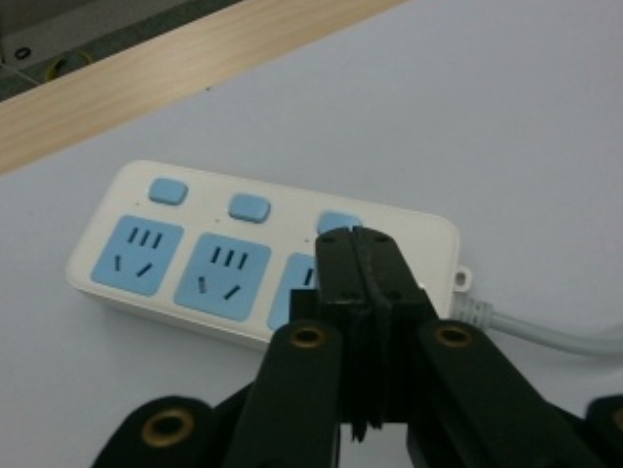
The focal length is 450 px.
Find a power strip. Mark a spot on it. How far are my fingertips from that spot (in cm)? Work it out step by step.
Where the fingertips would meet: pixel (353, 264), depth ≈ 11.4 cm
Power strip: pixel (189, 257), depth ≈ 19.2 cm
Ahead = object depth - fingertip depth = 19.2 - 11.4 = 7.8 cm
Right of the fingertips ≈ -6.4 cm
Down from the fingertips ≈ 0.2 cm
Total distance = √(ahead² + right² + down²) = √(7.8² + (-6.4)² + 0.2²) = 10.1 cm
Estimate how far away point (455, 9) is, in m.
0.290
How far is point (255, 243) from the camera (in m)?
0.191
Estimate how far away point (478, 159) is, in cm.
23.5
